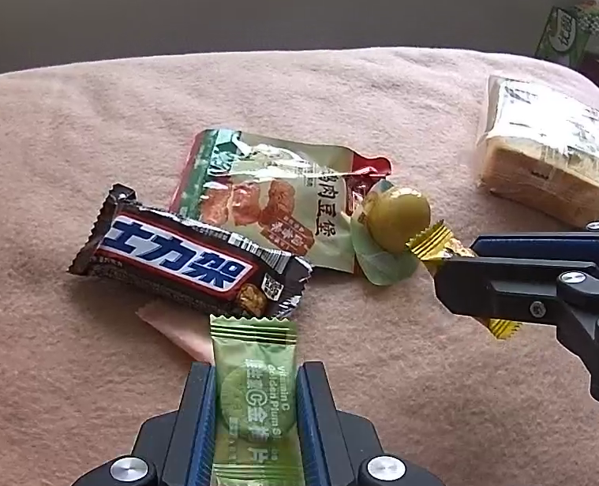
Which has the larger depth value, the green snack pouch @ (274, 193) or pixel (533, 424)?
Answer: The more distant is the green snack pouch @ (274, 193).
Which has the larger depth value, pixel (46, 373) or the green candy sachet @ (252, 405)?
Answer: The more distant is pixel (46, 373).
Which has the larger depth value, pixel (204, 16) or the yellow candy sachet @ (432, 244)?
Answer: The more distant is pixel (204, 16).
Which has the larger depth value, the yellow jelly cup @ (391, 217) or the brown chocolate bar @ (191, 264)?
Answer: The more distant is the yellow jelly cup.
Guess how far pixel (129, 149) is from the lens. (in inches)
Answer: It's roughly 8.9 inches from the lens.
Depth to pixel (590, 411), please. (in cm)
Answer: It's 17.0 centimeters away.
